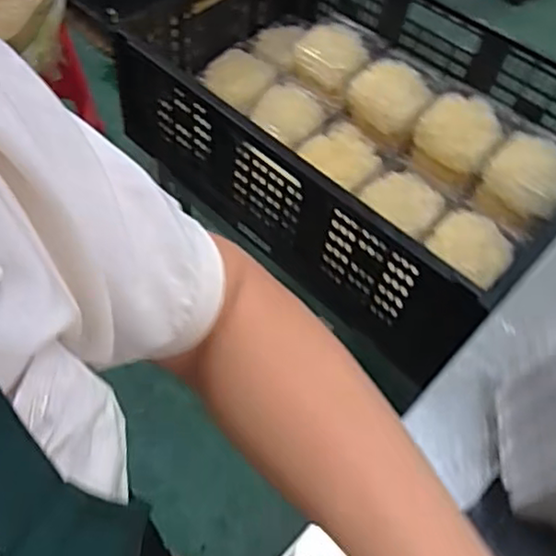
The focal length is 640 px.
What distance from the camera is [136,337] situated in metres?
0.306

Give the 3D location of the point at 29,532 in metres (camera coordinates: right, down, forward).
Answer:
(-0.089, 0.089, 0.238)

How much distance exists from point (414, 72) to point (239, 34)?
299 mm

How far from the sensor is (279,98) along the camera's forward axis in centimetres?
98.1

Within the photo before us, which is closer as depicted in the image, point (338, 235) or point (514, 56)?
point (338, 235)

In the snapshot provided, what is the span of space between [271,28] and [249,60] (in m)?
0.081

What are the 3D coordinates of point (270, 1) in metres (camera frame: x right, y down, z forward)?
(-0.011, -0.463, 1.021)

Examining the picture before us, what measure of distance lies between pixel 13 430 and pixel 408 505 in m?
0.176

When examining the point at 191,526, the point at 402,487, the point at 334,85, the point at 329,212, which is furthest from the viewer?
the point at 191,526

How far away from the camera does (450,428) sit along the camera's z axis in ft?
1.967

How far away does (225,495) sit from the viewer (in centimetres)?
128.6

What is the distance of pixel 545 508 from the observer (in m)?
0.516

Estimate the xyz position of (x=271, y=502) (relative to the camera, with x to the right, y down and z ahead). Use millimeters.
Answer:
(-19, 401, 1272)

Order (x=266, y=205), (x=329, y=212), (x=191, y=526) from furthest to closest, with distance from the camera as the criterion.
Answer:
(x=191, y=526) → (x=266, y=205) → (x=329, y=212)

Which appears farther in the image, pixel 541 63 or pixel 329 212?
pixel 541 63

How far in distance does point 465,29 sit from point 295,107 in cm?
26.4

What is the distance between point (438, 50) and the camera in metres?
0.945

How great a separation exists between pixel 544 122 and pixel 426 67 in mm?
184

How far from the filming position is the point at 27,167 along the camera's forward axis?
0.697 feet

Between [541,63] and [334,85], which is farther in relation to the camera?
[334,85]

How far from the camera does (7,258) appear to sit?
20.9cm

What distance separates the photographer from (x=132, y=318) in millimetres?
298

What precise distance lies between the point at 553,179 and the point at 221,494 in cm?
82.2
